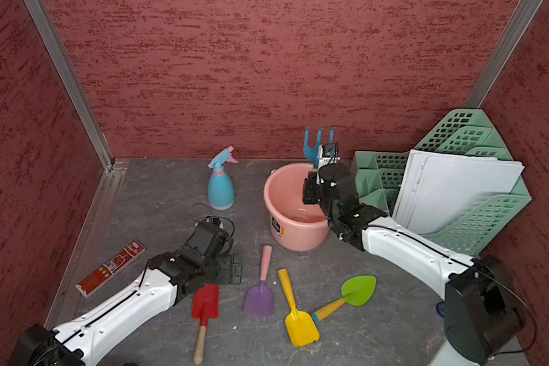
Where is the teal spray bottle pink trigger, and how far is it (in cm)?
(221, 190), 106.8 cm
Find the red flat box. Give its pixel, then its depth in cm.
(88, 286), 91.9 cm
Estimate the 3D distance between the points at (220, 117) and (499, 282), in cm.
87.2
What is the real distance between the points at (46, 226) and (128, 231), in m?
0.214
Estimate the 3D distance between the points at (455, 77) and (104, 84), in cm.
104.1
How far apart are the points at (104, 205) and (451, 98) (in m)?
1.160
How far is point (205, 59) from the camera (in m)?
0.967
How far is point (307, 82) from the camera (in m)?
1.018
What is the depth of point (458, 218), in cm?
88.5
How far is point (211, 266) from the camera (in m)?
0.708
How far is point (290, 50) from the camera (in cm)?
94.4
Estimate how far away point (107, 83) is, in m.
1.031
